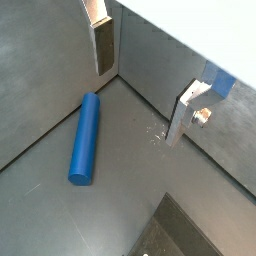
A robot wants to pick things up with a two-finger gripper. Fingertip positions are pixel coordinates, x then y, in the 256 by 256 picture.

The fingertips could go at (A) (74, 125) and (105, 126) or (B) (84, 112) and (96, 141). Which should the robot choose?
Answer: A

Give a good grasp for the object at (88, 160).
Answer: [[74, 138], [102, 139]]

